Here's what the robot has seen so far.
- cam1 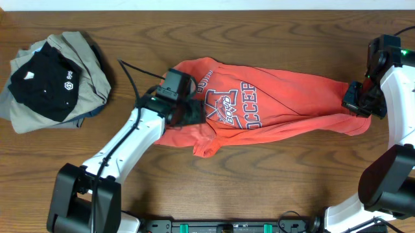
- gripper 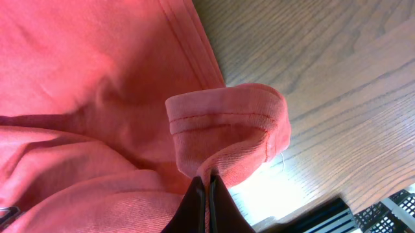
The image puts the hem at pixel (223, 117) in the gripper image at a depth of 12.5 centimetres.
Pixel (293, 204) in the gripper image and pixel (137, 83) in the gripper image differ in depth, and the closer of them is pixel (137, 83) in the gripper image.
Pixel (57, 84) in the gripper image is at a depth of 19.6 centimetres.
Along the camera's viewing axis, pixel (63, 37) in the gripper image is 17.9 centimetres out.
